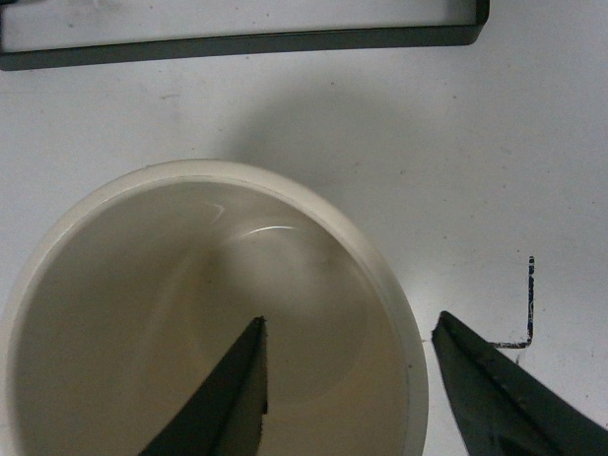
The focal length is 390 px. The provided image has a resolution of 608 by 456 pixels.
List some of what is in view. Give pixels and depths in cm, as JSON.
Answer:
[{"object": "cup", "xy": [181, 317], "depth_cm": 15.3}]

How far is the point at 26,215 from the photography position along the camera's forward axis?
0.19m

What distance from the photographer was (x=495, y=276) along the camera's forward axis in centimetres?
15.4

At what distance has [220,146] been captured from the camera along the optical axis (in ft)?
0.57

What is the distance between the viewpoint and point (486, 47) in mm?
159

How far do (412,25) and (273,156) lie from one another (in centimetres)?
7.8

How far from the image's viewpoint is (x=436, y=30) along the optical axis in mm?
153

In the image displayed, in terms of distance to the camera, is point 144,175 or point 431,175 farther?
point 431,175

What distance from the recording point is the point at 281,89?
0.558ft

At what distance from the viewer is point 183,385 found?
0.07 m

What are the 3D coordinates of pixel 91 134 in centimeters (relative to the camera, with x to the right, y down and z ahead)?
(-9.9, -4.4, 18.2)

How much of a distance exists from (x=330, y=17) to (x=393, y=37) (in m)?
0.03

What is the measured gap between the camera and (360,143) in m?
0.16

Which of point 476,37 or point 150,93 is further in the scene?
point 150,93

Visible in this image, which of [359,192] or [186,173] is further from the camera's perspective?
[359,192]

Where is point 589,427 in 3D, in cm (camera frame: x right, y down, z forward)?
(4.5, 3.2, 6.1)

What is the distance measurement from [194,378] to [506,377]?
60 mm

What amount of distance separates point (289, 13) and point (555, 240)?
142 mm
